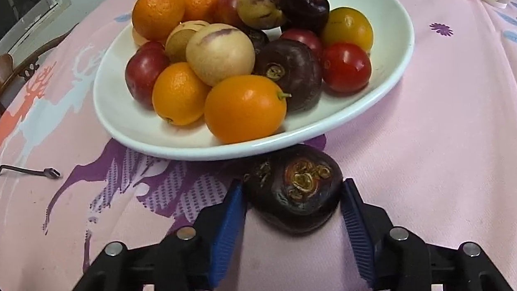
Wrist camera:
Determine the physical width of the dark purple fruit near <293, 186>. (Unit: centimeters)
4.3 centimeters
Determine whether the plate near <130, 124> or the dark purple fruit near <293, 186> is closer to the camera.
the dark purple fruit
